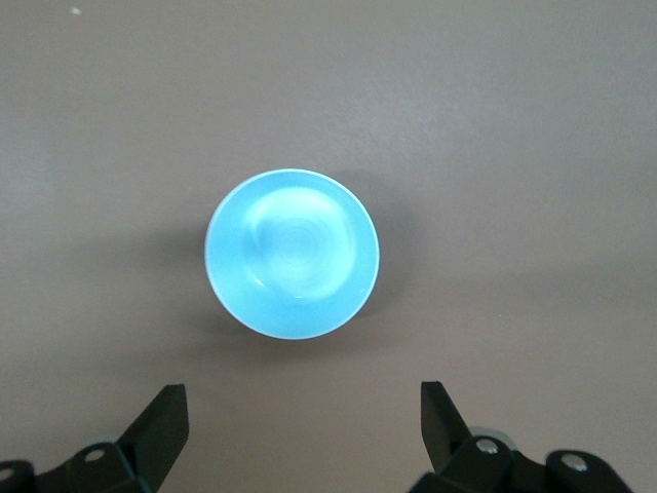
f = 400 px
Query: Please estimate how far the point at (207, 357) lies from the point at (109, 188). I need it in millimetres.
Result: Approx. 160 mm.
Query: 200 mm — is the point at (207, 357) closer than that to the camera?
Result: Nope.
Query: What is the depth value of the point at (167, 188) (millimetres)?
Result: Approx. 314 mm.
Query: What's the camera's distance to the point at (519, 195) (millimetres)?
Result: Approx. 314 mm.
